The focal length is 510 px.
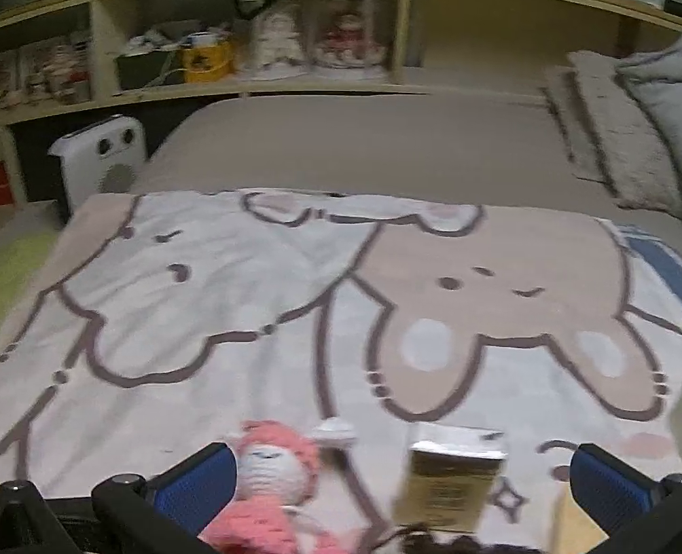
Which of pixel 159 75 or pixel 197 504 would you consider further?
pixel 159 75

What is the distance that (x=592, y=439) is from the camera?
0.346 meters

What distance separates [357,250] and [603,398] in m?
0.299

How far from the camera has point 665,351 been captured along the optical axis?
41.9 cm

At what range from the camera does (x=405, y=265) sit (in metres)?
0.534

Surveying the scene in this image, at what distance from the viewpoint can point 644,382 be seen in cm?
39.3

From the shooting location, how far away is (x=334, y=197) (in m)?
0.656

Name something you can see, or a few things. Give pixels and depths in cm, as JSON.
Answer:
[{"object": "pink crochet doll", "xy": [269, 487], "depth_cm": 27.8}]

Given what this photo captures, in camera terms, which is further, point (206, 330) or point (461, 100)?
point (461, 100)

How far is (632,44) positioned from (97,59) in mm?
1398

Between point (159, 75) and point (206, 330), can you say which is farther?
point (159, 75)

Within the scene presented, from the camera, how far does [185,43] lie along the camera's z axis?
1.098 meters

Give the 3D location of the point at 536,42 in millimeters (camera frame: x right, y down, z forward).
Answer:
(512, -659, 1209)

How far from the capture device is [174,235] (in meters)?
0.568

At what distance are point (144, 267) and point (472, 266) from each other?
355 mm

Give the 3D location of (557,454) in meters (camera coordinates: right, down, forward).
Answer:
(0.162, 0.133, 0.339)

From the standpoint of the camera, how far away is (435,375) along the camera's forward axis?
40.6 cm

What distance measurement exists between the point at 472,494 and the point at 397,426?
0.101 metres
